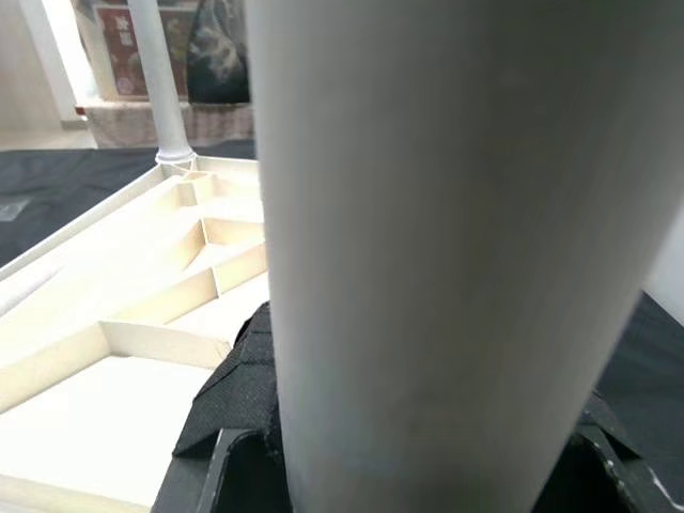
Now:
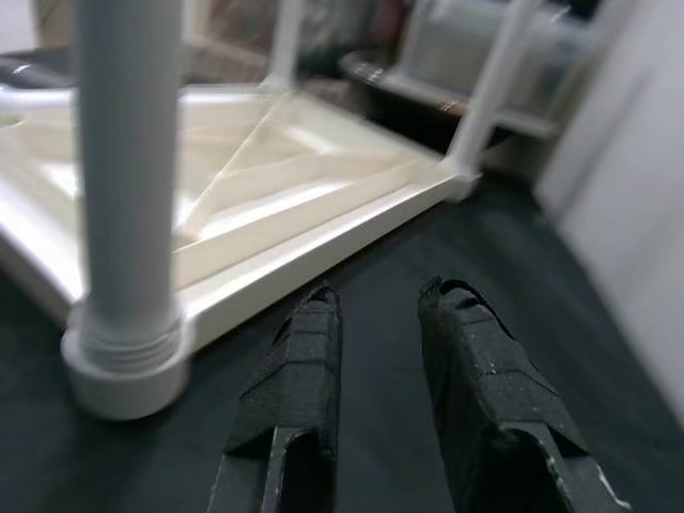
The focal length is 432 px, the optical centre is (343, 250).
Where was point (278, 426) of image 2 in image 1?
on the gripper
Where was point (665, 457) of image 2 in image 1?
[656, 378]
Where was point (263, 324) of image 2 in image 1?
hidden
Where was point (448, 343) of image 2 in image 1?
on the gripper
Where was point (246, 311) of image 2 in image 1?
hidden
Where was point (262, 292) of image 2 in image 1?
hidden
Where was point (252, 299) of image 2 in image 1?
hidden
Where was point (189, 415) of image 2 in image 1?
out of view
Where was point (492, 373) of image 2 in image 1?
on the gripper
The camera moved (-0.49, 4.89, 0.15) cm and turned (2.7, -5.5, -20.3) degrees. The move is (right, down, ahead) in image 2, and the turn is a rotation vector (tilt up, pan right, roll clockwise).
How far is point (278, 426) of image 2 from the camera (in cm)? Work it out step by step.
Match in image 1: it moves with the camera, so can't triangulate
Depth ≈ 5.9 cm
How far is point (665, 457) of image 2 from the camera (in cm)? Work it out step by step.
Match in image 1: (656, 378)
Lens distortion: small
With the camera's turn undone = (656, 378) rotated by (-2.7, 5.5, 20.3) degrees = (655, 529)
Parallax in y = 529 − 457 = 72 px
Pixels from centre = 529 − 250 = 279 px
Depth = (focal length × move down − pixels from centre × move ahead) ÷ parallax = (432 × 4.89 − 279 × 0.15) ÷ 72 = (2112.48 − 41.85) ÷ 72 = 2070.63 ÷ 72 = 28.8 cm
